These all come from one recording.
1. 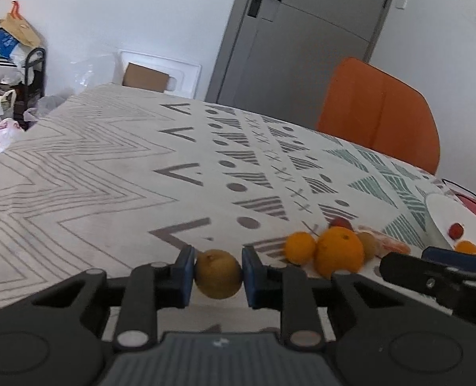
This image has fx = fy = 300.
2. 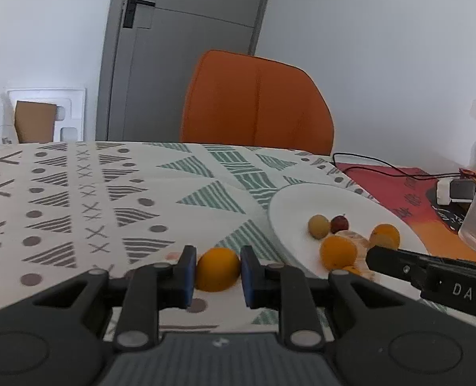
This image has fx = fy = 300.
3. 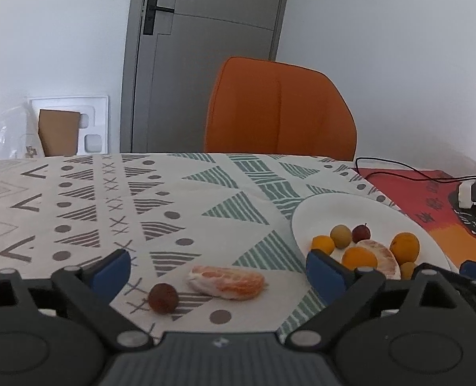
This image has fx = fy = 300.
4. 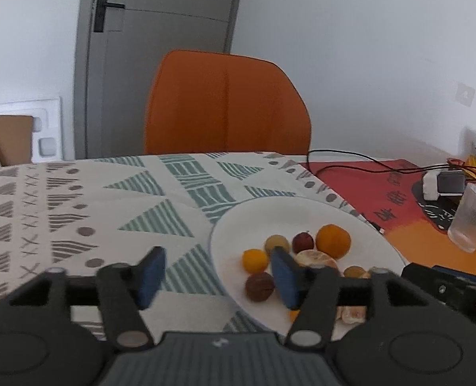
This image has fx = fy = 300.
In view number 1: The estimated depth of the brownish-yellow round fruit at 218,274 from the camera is 0.125m.
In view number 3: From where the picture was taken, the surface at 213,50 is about 1.492m away.
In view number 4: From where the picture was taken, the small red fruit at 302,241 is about 0.301m away.
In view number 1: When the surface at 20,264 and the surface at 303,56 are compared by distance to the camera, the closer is the surface at 20,264.
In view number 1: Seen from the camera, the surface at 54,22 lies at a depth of 1.187m.
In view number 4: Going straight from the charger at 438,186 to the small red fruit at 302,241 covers 0.420m.
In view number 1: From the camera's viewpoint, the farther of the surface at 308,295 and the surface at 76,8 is the surface at 76,8.
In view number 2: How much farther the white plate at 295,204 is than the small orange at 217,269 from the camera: 0.211m.
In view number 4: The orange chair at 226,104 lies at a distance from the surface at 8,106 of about 1.216m.
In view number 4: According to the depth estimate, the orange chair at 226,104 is 0.755m from the camera.
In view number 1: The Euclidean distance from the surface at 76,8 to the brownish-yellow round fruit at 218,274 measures 1.693m.
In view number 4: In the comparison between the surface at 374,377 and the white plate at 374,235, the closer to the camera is the surface at 374,377.
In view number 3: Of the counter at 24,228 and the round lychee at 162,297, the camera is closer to the round lychee.
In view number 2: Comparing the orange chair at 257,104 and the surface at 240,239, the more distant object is the orange chair at 257,104.
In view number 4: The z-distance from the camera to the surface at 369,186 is 0.535m.
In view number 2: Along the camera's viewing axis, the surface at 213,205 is 0.338m out.
